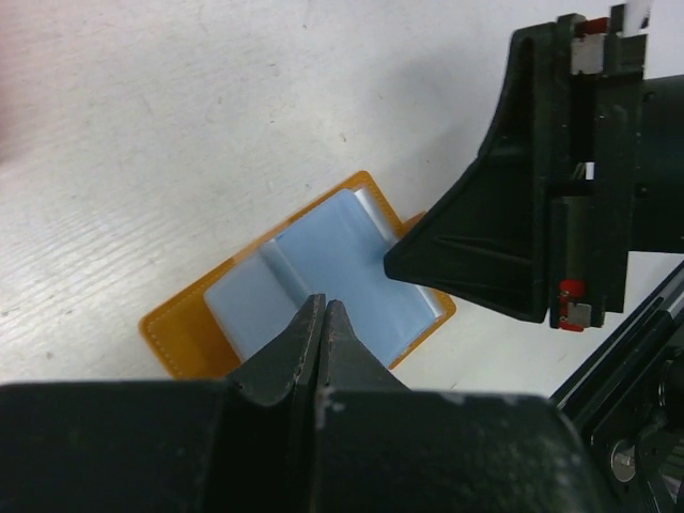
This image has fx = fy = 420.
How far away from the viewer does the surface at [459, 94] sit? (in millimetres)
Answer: 282
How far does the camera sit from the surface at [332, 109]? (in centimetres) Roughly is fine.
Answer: 25
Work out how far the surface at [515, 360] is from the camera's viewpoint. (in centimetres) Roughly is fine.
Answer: 28
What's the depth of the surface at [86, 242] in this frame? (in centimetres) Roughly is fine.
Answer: 19
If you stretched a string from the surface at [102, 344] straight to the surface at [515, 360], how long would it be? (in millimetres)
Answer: 247
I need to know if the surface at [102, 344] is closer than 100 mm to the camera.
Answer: No
